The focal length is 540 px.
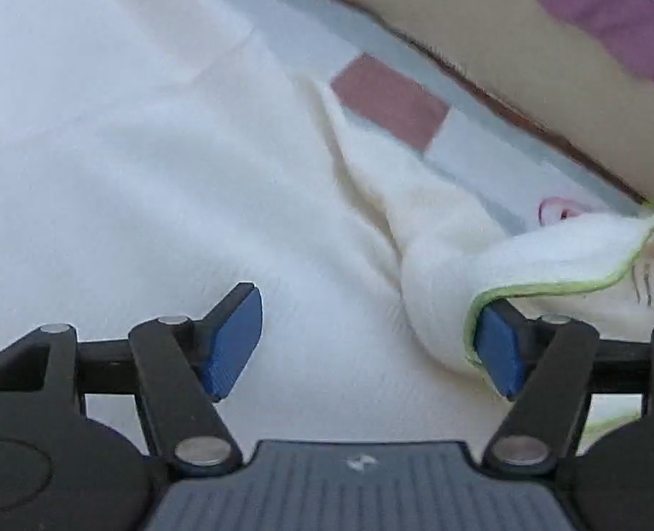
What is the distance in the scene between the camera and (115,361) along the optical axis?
0.317 ft

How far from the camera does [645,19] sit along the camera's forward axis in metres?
0.29

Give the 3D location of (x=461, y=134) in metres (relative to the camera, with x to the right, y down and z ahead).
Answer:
(0.098, -0.094, 0.379)

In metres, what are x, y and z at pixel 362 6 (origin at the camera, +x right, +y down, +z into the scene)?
(0.025, -0.193, 0.372)

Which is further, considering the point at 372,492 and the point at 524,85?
the point at 524,85

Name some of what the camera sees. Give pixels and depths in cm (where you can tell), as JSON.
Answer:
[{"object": "checked sheet", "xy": [396, 98], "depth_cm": 37.6}, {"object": "white garment", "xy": [77, 127]}]

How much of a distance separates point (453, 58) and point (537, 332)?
31.4 cm

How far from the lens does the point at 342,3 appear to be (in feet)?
1.24

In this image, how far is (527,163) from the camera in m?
0.38

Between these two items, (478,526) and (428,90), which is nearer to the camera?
(478,526)

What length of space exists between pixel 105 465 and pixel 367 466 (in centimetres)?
3.3

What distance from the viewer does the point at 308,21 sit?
388mm

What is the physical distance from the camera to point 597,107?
348 mm

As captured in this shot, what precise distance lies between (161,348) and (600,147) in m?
0.37

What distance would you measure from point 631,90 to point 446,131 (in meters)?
0.14

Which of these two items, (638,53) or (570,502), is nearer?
(570,502)

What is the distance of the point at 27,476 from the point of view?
0.06m

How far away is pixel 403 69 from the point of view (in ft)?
1.28
